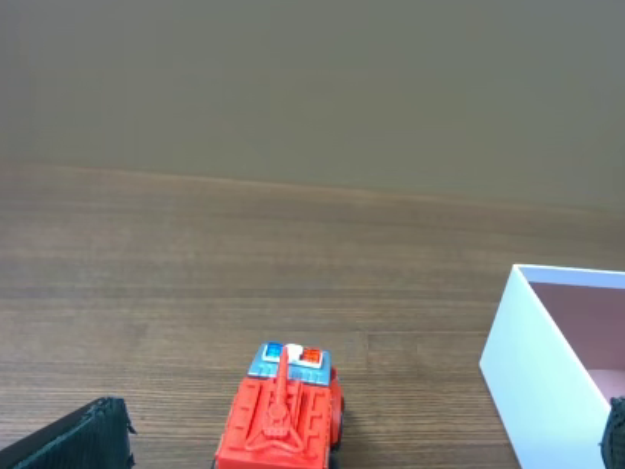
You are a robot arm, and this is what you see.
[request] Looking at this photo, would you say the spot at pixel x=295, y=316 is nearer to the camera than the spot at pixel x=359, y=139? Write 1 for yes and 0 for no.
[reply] 1
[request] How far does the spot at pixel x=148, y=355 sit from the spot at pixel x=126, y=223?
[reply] 19.4 centimetres
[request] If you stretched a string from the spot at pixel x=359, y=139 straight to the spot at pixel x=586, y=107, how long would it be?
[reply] 28.6 centimetres
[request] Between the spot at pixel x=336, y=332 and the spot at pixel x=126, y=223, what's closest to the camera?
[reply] the spot at pixel x=336, y=332
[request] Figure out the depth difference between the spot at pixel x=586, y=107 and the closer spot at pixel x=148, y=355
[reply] 23.9 centimetres
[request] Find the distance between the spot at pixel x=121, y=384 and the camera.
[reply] 32.4 centimetres
